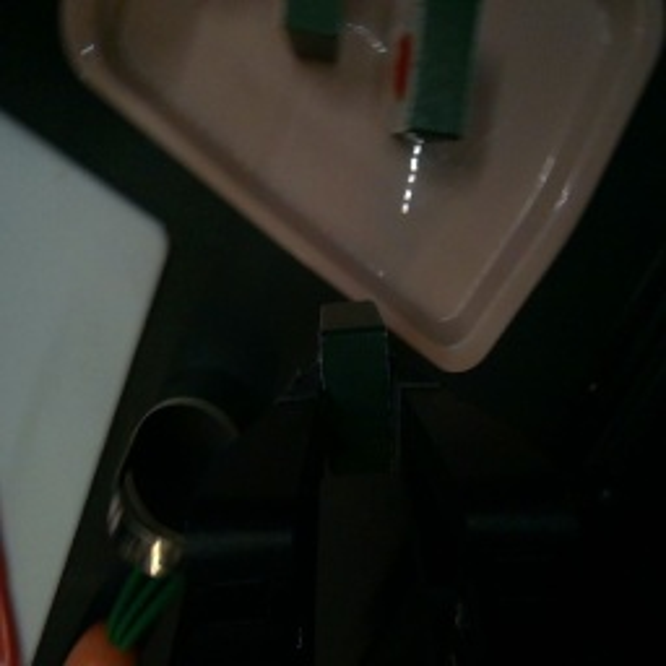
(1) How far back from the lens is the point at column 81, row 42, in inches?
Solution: About 6.4 inches.
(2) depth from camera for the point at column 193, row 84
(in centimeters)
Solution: It's 17.6 centimeters away.
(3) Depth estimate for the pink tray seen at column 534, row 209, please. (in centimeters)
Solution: The pink tray seen at column 534, row 209 sits about 18.5 centimeters away.
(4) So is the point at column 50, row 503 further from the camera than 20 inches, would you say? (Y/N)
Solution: N.
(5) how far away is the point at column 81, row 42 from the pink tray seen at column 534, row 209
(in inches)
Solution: About 7.9 inches, straight-line.
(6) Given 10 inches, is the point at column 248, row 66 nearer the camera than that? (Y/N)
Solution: Y.
